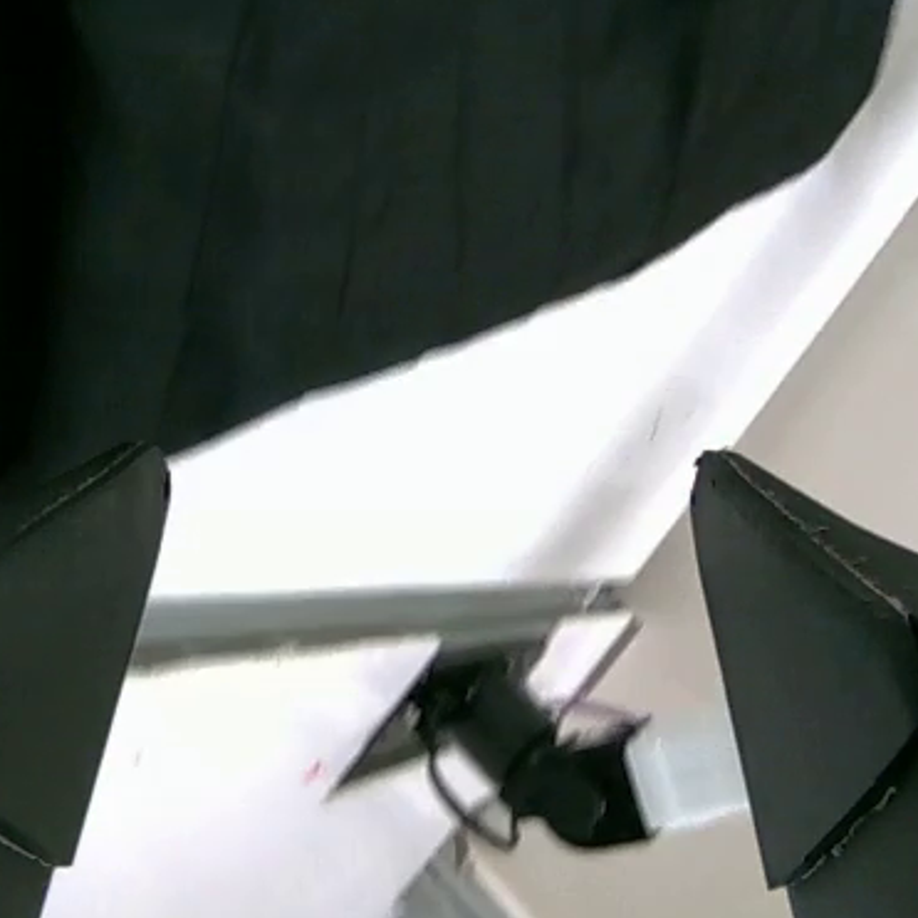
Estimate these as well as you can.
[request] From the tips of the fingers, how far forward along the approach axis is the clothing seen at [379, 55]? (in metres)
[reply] Approx. 0.123 m.
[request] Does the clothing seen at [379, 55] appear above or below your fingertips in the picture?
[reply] Above.
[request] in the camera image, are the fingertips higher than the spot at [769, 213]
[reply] No.
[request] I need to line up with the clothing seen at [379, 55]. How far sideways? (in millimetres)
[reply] 15 mm to the left.
